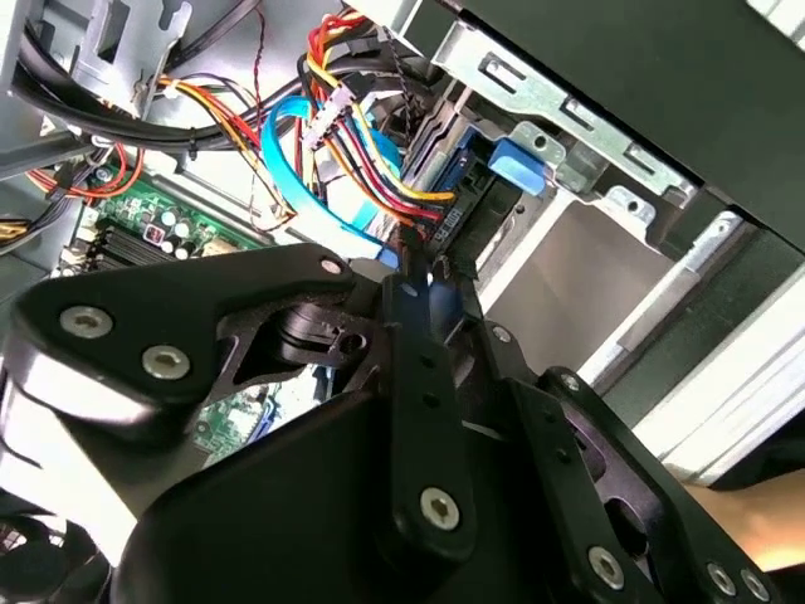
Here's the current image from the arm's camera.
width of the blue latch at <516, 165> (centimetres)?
1.1 cm.
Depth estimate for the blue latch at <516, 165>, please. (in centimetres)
14.4 cm.
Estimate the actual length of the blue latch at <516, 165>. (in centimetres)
1.8 cm.
